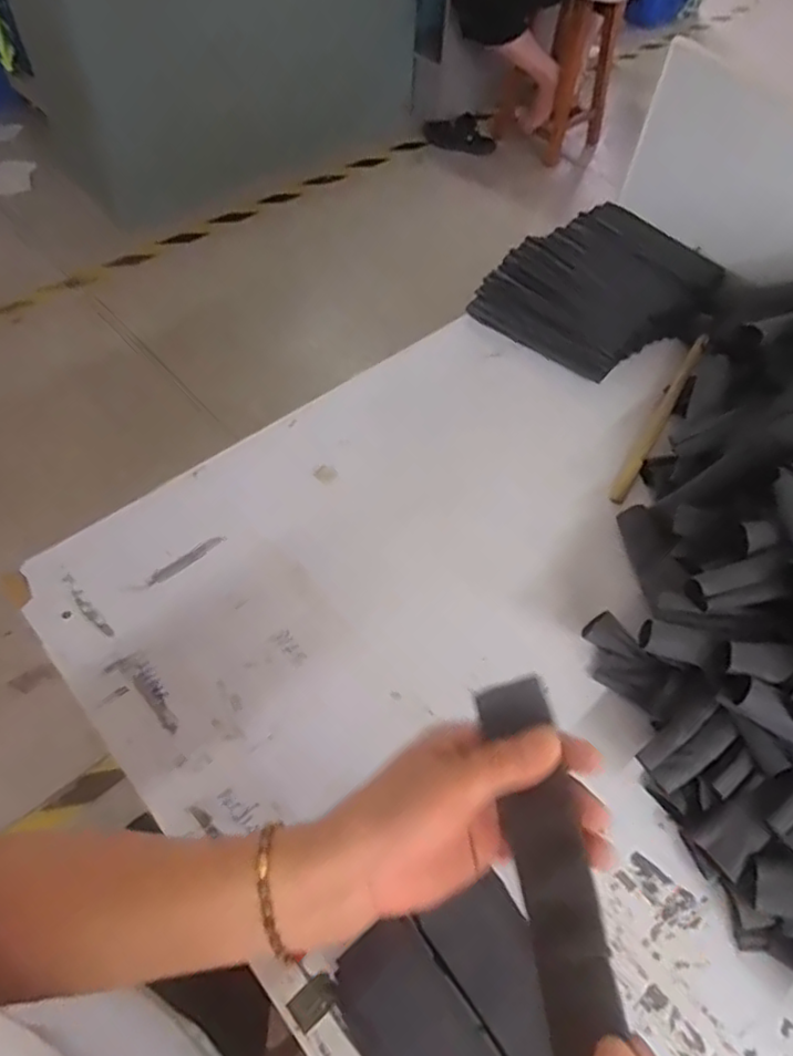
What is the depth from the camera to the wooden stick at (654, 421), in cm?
75.8
